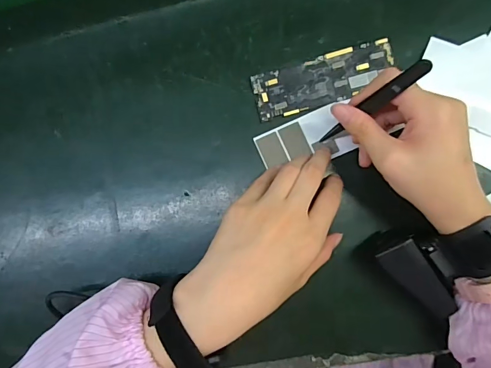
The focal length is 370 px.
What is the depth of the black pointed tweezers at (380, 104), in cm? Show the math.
Edges: (320, 142), (431, 62)
Real size across the line of sight ≈ 10.4 cm
Size in pixels = √((431 − 320)² + (142 − 62)²) = 137 px
Depth = focal length × real size / size in pixels = 370 × 10.4 / 137 = 28.1 cm
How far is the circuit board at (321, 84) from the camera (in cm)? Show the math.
Edges: (255, 101), (393, 59)
Real size across the line of sight ≈ 13.0 cm
Size in pixels = √((393 − 255)² + (101 − 59)²) = 144 px
Depth = focal length × real size / size in pixels = 370 × 13.0 / 144 = 33.4 cm
